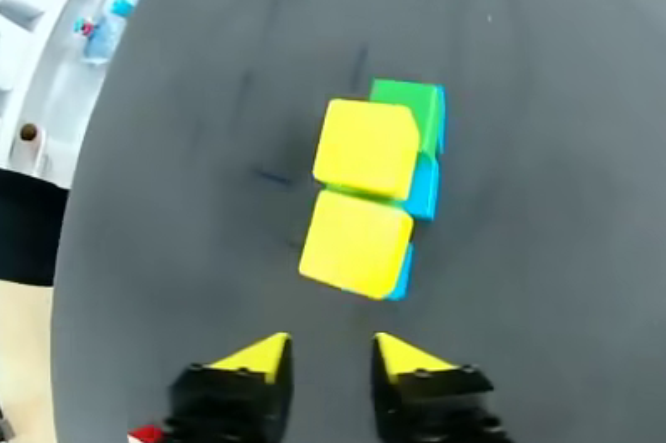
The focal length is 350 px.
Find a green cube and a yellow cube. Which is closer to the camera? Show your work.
Green cube: pixel (420, 97), depth ≈ 14.5 cm
Yellow cube: pixel (357, 238), depth ≈ 11.8 cm
Compare the depths: 11.8 < 14.5
Closer: yellow cube
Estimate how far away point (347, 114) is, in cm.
12.3
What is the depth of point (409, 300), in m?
0.19
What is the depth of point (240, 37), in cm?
25.7
